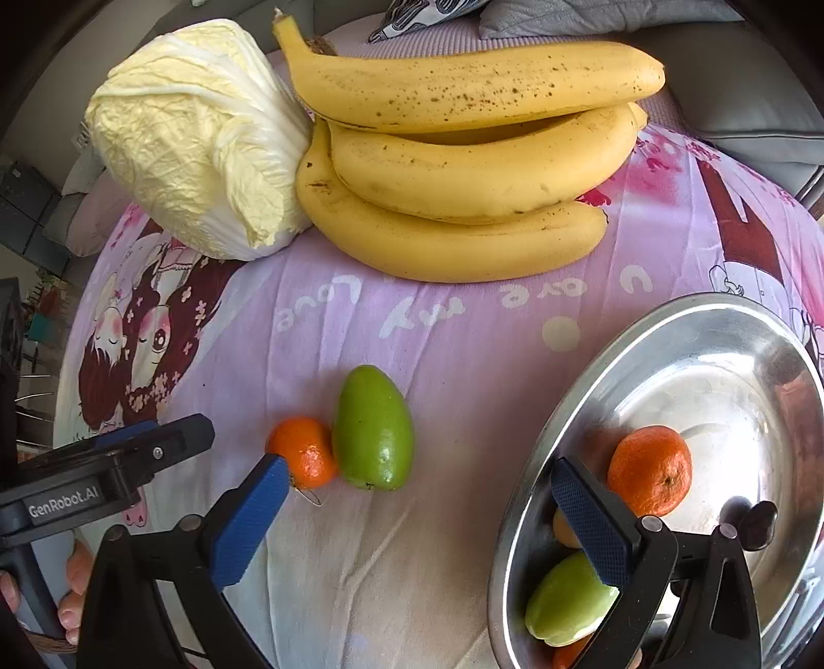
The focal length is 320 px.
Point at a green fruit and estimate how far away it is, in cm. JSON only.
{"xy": [373, 435], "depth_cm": 12.6}
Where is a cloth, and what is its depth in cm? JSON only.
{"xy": [373, 579], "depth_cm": 13.3}
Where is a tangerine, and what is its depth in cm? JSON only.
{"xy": [302, 440], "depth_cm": 13.3}
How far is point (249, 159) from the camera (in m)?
0.096
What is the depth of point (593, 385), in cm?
10.6
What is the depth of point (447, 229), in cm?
14.2
